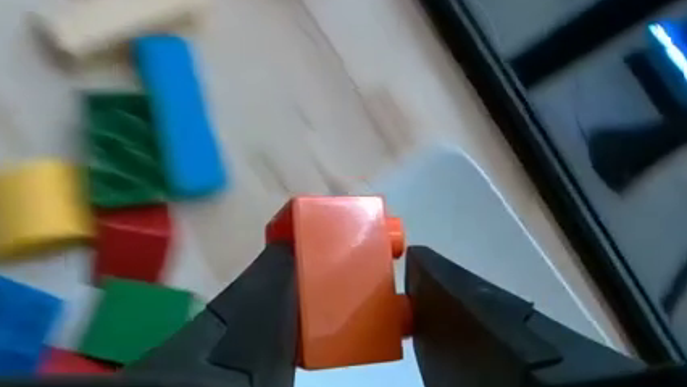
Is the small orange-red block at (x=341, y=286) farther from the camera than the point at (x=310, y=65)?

no

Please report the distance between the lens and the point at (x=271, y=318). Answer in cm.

Roughly 7.2 centimetres from the viewpoint.

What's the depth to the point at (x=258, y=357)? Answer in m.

Somewhere near 0.062 metres.

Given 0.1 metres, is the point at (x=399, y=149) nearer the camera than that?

no

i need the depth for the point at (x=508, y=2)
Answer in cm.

The point at (x=508, y=2) sits about 204.5 centimetres away.

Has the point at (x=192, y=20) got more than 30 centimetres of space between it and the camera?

no

